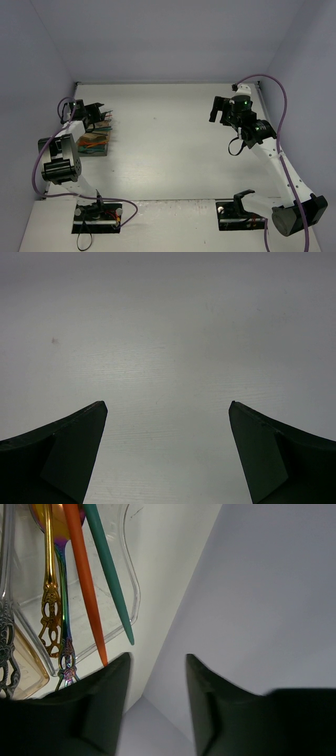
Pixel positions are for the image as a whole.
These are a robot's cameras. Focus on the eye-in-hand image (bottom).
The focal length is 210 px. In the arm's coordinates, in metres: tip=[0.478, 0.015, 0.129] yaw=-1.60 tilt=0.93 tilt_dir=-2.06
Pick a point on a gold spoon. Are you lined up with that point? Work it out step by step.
Gold spoon: pixel (50, 582)
Spot straight below the gripper: (64, 577)
Gap right in the picture ≈ -0.013 m
Gap up in the picture ≈ 0.041 m (measured in the arm's xy plane; from this camera angle, the point appears below the landing spot)
Picture right, in the arm's axes = (cos(yaw), sin(yaw)) = (cos(-1.60), sin(-1.60)) = (-0.029, -1.000)
Picture up, in the arm's axes = (-sin(yaw), cos(yaw)) = (1.000, -0.029)
Move = gap right × picture right + gap up × picture up = -0.013 × (-0.029, -1.000) + 0.041 × (1.000, -0.029) = (0.041, 0.012) m
New position = tip + move = (0.478, 0.015) + (0.041, 0.012) = (0.519, 0.027) m
Distance to move = √(0.041² + 0.012²) = 0.043 m
Lined up (within 0.02 m)? 0.043 ≥ 0.02, so no
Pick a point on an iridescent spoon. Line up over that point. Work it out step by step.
Iridescent spoon: pixel (65, 635)
Spot straight below the gripper: (64, 577)
Gap right in the picture ≈ -0.032 m
Gap up in the picture ≈ 0.019 m (measured in the arm's xy plane; from this camera angle, the point appears below the landing spot)
Picture right, in the arm's axes = (cos(yaw), sin(yaw)) = (cos(-1.60), sin(-1.60)) = (-0.029, -1.000)
Picture up, in the arm's axes = (-sin(yaw), cos(yaw)) = (1.000, -0.029)
Move = gap right × picture right + gap up × picture up = -0.032 × (-0.029, -1.000) + 0.019 × (1.000, -0.029) = (0.020, 0.031) m
New position = tip + move = (0.478, 0.015) + (0.020, 0.031) = (0.498, 0.046) m
Distance to move = √(0.020² + 0.031²) = 0.037 m
Lined up before the move (within 0.02 m)? 0.037 ≥ 0.02, so no
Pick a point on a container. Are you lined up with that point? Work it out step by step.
Container: pixel (134, 588)
Spot straight below the gripper: (64, 577)
Gap right in the picture ≈ 0.063 m
Gap up in the picture ≈ -0.094 m
Picture right, in the arm's axes = (cos(yaw), sin(yaw)) = (cos(-1.60), sin(-1.60)) = (-0.029, -1.000)
Picture up, in the arm's axes = (-sin(yaw), cos(yaw)) = (1.000, -0.029)
Move = gap right × picture right + gap up × picture up = 0.063 × (-0.029, -1.000) + (-0.094) × (1.000, -0.029) = (-0.096, -0.060) m
New position = tip + move = (0.478, 0.015) + (-0.096, -0.060) = (0.382, -0.045) m
Distance to move = √((-0.096)² + (-0.060)²) = 0.113 m
Lined up (within 0.02 m)? 0.113 ≥ 0.02, so no
